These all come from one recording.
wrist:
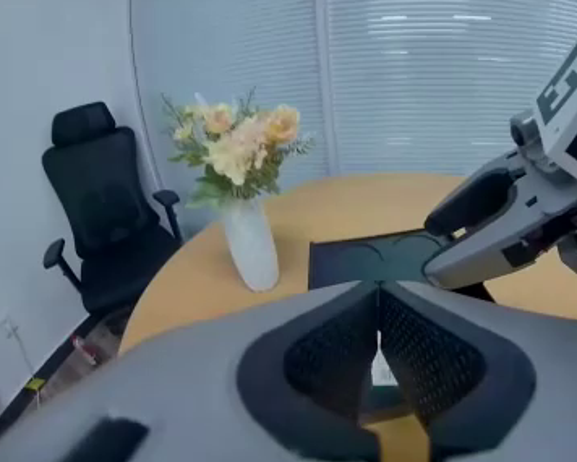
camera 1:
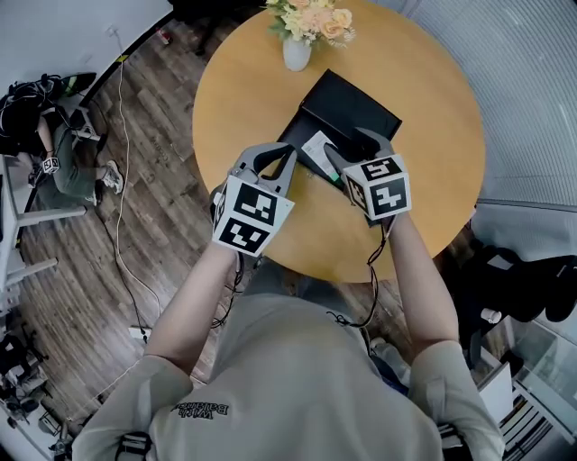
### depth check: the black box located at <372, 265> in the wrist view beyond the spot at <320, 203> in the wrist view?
Nope

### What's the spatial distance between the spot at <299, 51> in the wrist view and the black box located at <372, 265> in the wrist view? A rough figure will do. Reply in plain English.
I'd say 0.88 m.

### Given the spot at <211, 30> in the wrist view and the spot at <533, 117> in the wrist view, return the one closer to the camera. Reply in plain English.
Should be the spot at <533, 117> in the wrist view.

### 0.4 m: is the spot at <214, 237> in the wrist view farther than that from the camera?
Yep

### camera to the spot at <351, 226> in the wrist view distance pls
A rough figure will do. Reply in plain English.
The spot at <351, 226> in the wrist view sits about 0.59 m away.

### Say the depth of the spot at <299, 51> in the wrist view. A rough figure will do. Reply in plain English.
The camera is 0.81 m from the spot at <299, 51> in the wrist view.

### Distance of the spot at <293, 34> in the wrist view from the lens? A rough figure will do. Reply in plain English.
The spot at <293, 34> in the wrist view sits about 0.78 m away.

